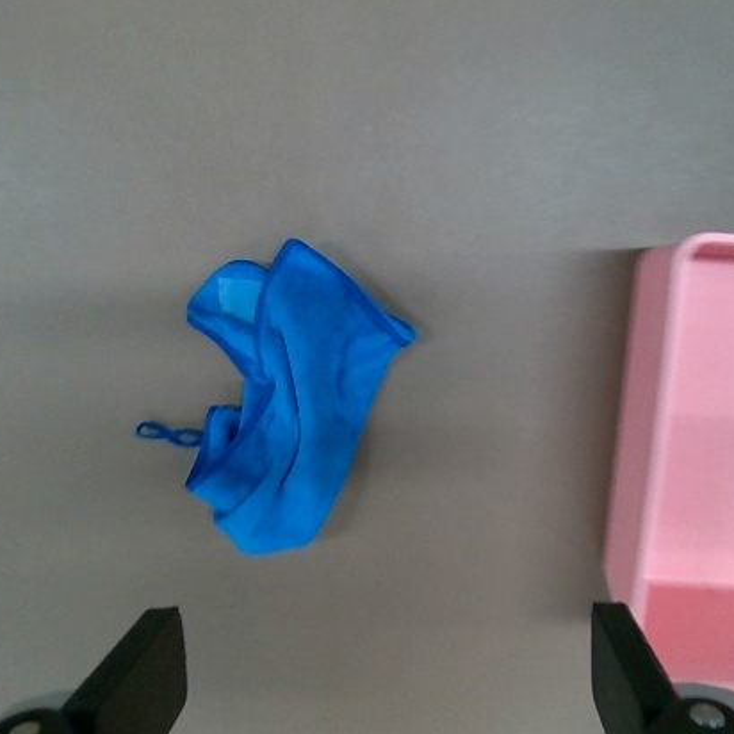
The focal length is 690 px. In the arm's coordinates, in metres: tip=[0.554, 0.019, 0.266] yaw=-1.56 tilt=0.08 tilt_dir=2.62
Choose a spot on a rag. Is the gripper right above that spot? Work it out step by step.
Rag: pixel (300, 410)
Where the gripper would land: (428, 383)
Error right in the image ~ -0.076 m
Error up in the image ~ -0.011 m
Image right, in the arm's axes = (cos(yaw), sin(yaw)) = (cos(-1.56), sin(-1.56)) = (0.011, -1.000)
Image up, in the arm's axes = (-sin(yaw), cos(yaw)) = (1.000, 0.011)
Move = error right * image right + error up * image up = -0.076 * (0.011, -1.000) + (-0.011) * (1.000, 0.011) = (-0.012, 0.076) m
Goal = tip + move = (0.554, 0.019) + (-0.012, 0.076) = (0.542, 0.095) m
Length of the move = sqrt((-0.012)**2 + 0.076**2) = 0.077 m
Lined up (within 0.02 m)? 0.077 >= 0.02, so no
